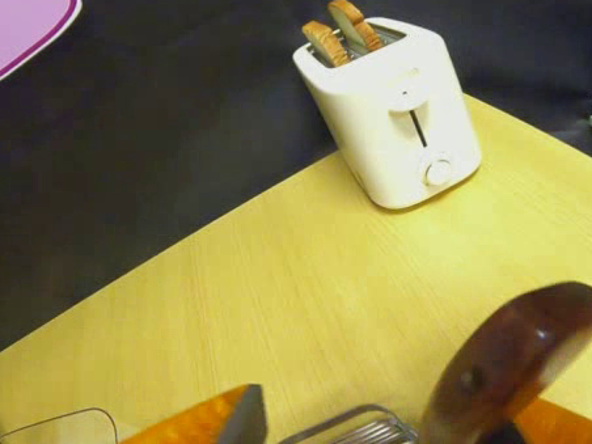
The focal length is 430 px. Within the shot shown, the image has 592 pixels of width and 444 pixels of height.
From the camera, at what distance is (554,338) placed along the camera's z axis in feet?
0.242

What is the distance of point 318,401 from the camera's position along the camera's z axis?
0.990 ft

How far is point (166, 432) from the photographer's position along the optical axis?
0.110 metres

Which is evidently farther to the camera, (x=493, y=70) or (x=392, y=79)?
(x=493, y=70)

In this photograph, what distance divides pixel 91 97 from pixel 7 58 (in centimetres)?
11.1

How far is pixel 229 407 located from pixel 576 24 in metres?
0.620

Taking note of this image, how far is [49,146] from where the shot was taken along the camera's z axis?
1.320 feet

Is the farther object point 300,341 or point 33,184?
point 33,184

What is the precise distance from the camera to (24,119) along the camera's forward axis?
365 mm

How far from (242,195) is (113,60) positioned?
0.271m

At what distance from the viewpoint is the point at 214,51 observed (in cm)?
42.1

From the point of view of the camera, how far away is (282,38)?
446 millimetres

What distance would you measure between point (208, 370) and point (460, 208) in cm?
30.2

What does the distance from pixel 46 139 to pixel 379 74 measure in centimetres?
35.2

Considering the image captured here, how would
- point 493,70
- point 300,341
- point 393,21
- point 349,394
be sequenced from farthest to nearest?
point 493,70
point 393,21
point 300,341
point 349,394

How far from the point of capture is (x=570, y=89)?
1.636ft

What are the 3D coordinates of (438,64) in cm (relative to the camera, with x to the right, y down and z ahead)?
(11.9, -15.3, 32.2)

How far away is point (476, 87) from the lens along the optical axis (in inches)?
20.67

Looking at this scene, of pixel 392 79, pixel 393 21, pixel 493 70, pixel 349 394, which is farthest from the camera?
pixel 493 70

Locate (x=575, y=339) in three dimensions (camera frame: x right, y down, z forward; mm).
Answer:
(61, 30, 75)

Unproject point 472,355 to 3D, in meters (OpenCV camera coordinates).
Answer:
(0.041, 0.037, 0.089)

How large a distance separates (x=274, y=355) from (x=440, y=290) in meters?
0.159
